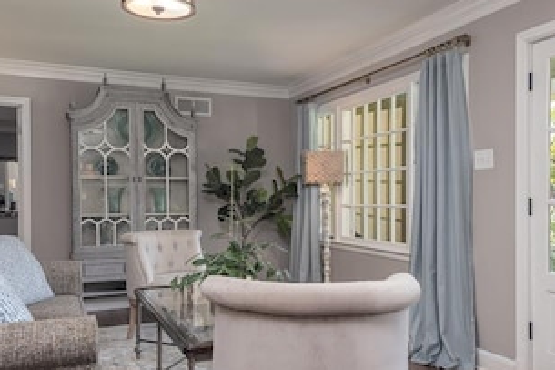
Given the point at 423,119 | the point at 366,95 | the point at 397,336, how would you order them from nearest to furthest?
the point at 397,336 < the point at 423,119 < the point at 366,95

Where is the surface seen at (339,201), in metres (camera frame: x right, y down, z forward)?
(0.58, 0.16, 5.39)

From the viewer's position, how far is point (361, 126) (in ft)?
16.7

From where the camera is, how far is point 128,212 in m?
5.53

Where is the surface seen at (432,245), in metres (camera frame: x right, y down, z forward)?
(1.04, 0.40, 3.83)

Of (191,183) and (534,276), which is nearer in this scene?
(534,276)

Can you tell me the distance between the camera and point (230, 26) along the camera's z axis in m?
4.28

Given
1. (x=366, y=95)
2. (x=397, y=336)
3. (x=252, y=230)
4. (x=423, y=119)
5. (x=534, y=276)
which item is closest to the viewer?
(x=397, y=336)

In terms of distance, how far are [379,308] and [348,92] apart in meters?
3.83

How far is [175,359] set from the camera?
12.4 ft

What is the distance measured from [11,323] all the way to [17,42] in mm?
3429

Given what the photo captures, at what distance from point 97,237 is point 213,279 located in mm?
4045

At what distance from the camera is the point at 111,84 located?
5695 mm

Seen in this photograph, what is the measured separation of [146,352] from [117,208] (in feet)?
6.13

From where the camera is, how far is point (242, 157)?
6191 mm

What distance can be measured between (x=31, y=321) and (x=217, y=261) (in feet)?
3.28

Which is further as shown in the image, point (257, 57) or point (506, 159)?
point (257, 57)

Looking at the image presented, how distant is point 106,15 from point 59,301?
192cm

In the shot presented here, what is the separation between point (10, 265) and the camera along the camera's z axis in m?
3.27

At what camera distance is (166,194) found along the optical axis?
5685 millimetres

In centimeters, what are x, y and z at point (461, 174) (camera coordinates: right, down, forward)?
(117, -7, 367)

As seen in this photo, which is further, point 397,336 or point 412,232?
point 412,232

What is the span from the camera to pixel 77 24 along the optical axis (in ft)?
14.1
